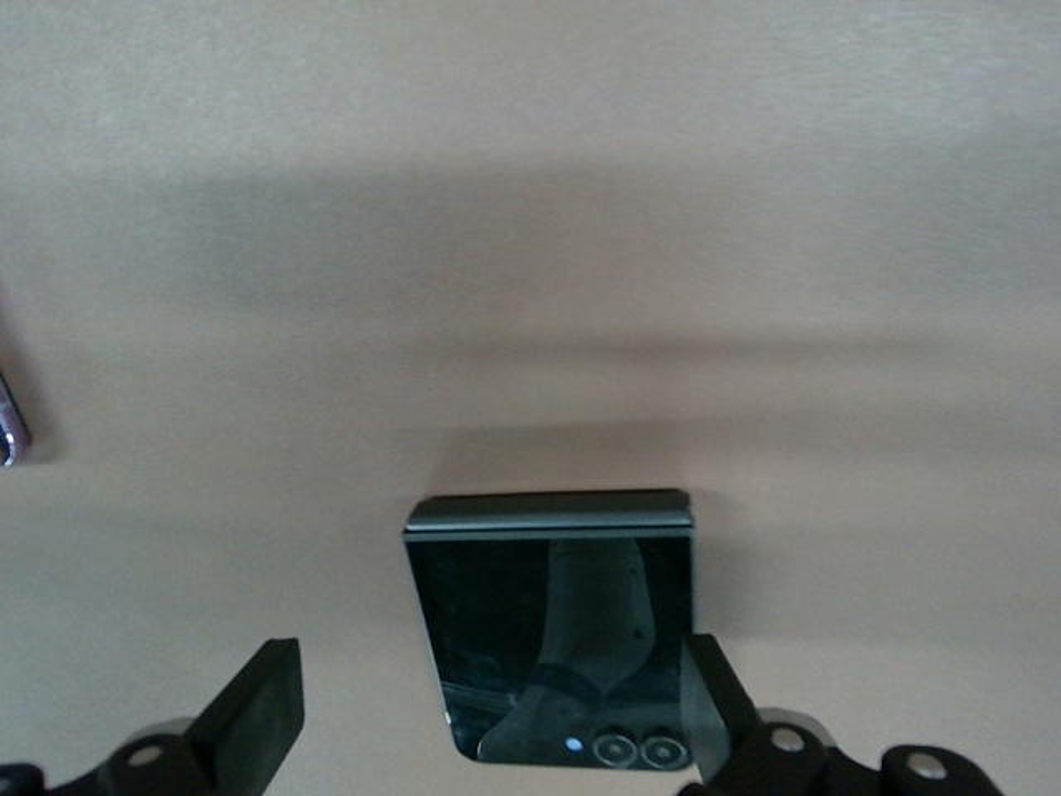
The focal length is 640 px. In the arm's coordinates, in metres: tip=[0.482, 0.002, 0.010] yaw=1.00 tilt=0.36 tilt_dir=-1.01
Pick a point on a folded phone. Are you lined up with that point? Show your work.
Folded phone: pixel (556, 639)
Where the gripper would land: (499, 633)
Error right in the picture ≈ 0.015 m
Error up in the picture ≈ -0.001 m
Picture right, in the arm's axes = (cos(yaw), sin(yaw)) = (cos(1.00), sin(1.00)) = (0.540, 0.841)
Picture up, in the arm's axes = (-sin(yaw), cos(yaw)) = (-0.841, 0.540)
Move = error right · picture right + error up · picture up = 0.015 · (0.540, 0.841) + (-0.001) · (-0.841, 0.540) = (0.009, 0.012) m
New position = tip + move = (0.482, 0.002) + (0.009, 0.012) = (0.491, 0.014) m
Distance to move = √(0.009² + 0.012²) = 0.015 m
Lined up (within 0.02 m)? 0.015 < 0.02, so yes
